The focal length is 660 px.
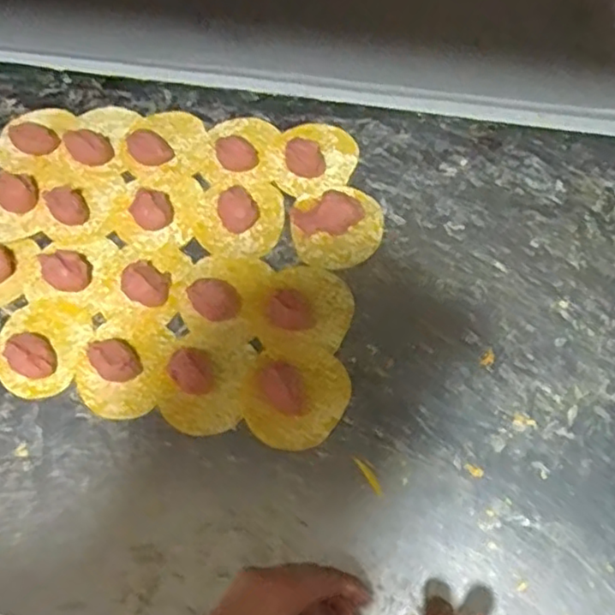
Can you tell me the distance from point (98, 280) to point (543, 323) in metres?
0.371

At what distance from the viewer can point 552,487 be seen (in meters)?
0.470

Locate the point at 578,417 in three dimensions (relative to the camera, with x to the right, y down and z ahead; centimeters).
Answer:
(20.2, 8.2, 49.0)

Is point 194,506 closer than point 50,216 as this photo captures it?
Yes

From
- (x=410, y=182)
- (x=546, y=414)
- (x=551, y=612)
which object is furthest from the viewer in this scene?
(x=410, y=182)

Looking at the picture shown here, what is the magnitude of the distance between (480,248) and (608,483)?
0.206 meters

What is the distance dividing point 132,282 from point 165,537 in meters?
0.203

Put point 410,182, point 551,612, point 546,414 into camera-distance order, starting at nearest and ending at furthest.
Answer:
point 551,612, point 546,414, point 410,182

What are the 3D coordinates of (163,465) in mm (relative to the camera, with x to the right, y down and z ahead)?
(-108, 118, 491)

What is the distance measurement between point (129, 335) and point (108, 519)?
5.70 inches

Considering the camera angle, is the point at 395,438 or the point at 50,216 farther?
the point at 50,216

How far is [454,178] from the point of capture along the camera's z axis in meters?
0.582

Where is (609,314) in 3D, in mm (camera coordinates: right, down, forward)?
(239, 6, 521)

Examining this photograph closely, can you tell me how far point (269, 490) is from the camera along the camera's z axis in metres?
0.478

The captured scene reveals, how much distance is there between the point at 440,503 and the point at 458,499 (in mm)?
13

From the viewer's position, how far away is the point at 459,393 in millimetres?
502

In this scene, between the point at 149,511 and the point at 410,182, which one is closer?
the point at 149,511

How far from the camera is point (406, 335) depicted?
0.524 m

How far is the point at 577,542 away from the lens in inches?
17.84

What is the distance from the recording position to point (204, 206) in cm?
58.7

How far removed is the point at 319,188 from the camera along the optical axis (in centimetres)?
58.3

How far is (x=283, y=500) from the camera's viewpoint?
47.5cm

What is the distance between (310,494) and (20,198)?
0.368 m
